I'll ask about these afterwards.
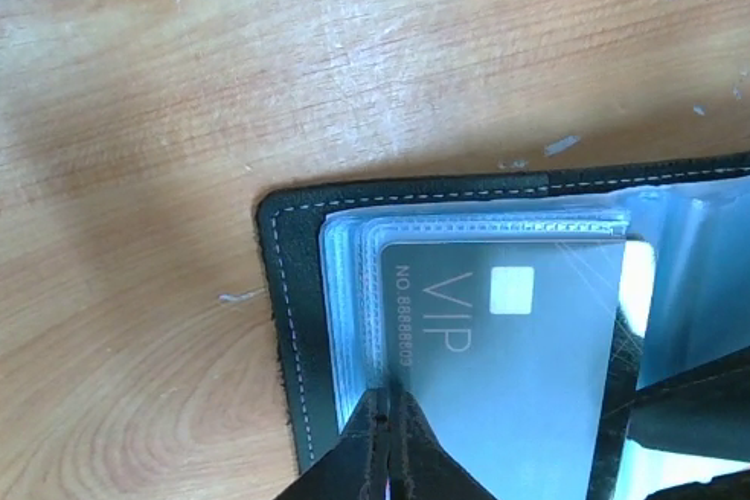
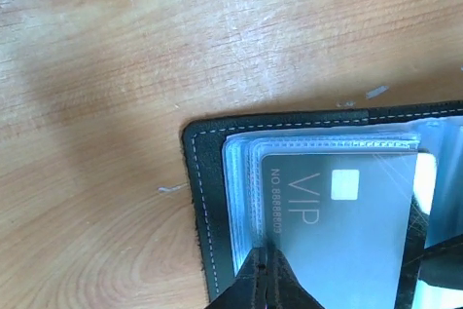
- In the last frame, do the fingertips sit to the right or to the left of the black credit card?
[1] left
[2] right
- 1
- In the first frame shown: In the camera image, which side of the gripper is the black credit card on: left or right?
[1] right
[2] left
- 1
